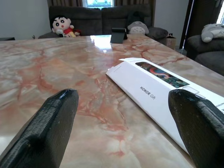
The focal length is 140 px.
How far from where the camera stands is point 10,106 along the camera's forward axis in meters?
0.253

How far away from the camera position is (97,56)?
1.617ft

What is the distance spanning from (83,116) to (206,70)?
0.352 m

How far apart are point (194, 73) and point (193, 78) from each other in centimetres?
3.9

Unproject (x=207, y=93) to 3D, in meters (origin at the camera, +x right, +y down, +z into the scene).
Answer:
(0.147, 0.015, 0.221)

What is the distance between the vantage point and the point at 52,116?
0.063 metres

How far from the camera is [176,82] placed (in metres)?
0.250

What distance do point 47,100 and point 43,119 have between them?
15 millimetres

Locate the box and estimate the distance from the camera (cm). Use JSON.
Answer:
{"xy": [157, 87], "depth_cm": 24.1}

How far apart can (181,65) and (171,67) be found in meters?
0.037

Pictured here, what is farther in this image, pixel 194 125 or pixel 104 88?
pixel 104 88

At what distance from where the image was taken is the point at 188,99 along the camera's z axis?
78 mm

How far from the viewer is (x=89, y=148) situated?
0.173 meters

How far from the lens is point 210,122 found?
6.1 centimetres

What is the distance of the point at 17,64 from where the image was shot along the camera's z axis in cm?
44.6

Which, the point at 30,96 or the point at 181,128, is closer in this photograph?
the point at 181,128

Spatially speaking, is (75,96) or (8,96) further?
(8,96)

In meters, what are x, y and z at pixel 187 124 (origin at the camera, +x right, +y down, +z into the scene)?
(0.041, 0.023, 0.079)
